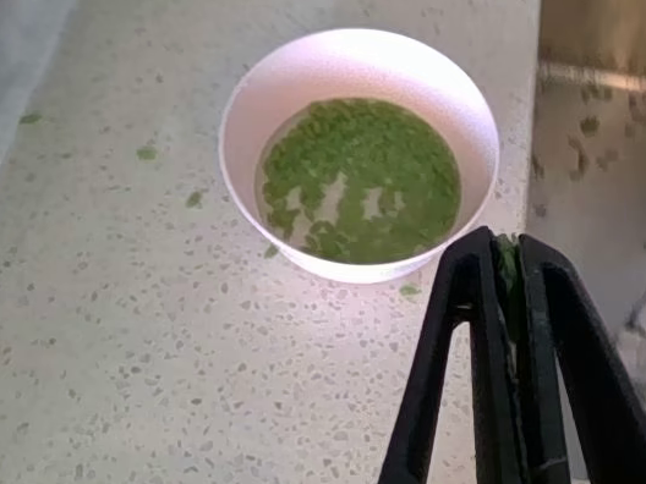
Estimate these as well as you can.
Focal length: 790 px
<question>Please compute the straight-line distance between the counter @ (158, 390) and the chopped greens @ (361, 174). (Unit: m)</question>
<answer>0.135</answer>
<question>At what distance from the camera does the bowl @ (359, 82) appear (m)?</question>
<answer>0.378</answer>
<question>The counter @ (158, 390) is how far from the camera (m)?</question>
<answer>0.351</answer>
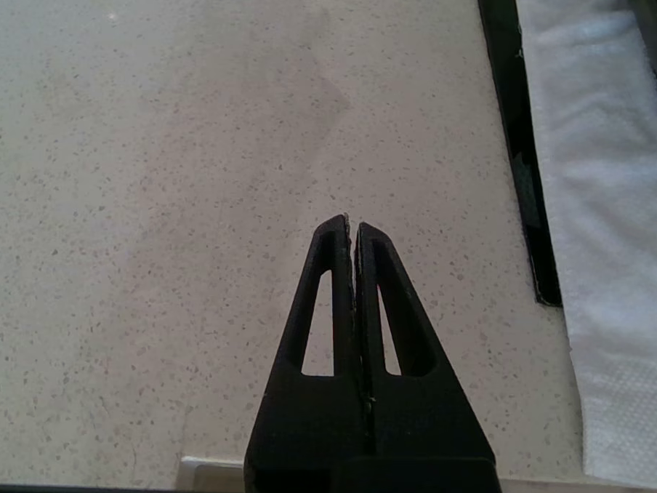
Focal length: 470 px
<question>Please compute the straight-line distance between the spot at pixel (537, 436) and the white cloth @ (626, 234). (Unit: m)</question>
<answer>0.146</answer>
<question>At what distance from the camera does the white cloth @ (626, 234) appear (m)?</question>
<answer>0.311</answer>
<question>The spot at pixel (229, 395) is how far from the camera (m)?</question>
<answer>0.256</answer>
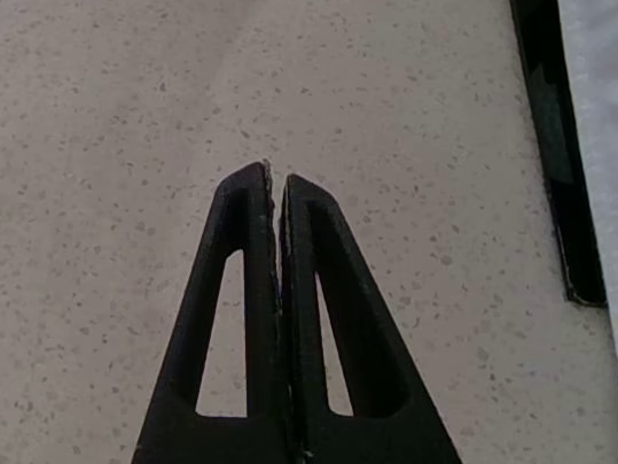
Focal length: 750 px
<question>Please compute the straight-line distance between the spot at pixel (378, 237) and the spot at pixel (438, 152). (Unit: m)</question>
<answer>0.050</answer>
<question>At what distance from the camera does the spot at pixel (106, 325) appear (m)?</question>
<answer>0.272</answer>
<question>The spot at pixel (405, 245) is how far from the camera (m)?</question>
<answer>0.302</answer>
